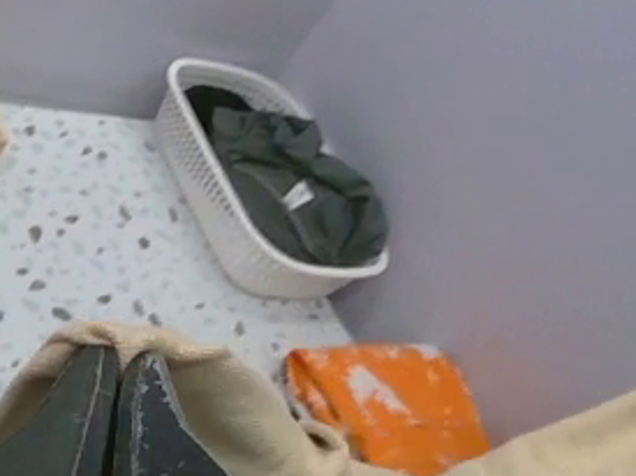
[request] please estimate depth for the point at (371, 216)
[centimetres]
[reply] About 116.6 centimetres
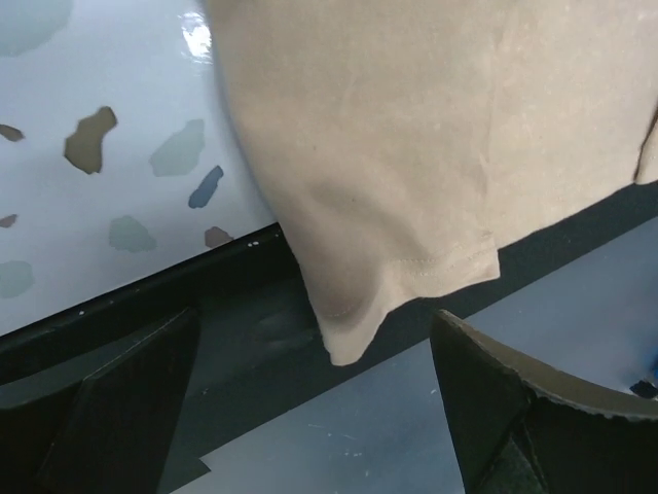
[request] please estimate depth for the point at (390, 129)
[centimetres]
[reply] About 14.5 centimetres
